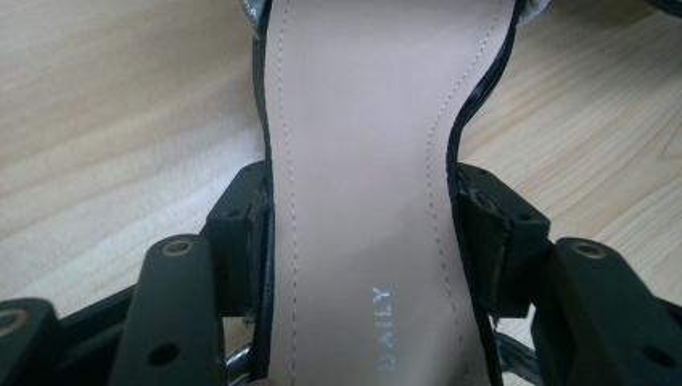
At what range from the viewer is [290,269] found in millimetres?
82

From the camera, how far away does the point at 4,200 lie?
0.415ft

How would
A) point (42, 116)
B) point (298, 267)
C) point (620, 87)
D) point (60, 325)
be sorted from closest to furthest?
point (60, 325), point (298, 267), point (42, 116), point (620, 87)

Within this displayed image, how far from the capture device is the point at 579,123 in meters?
0.18

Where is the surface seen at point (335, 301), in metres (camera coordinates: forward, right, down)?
(0.080, -0.001, 0.025)

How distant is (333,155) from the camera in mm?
89

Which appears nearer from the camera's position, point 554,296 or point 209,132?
point 554,296

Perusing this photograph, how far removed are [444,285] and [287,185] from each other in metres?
0.04

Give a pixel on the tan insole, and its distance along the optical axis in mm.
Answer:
[362, 184], 87 mm

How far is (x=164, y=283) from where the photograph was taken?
0.06 metres

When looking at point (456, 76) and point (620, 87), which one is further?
point (620, 87)

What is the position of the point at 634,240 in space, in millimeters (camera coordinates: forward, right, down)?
(173, 147, 24)

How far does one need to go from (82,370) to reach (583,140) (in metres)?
0.22

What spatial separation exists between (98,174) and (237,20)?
0.291 feet

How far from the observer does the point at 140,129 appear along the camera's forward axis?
0.461 feet

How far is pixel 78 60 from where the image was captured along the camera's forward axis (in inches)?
5.56

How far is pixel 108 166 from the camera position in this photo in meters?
0.14

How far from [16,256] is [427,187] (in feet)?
0.47
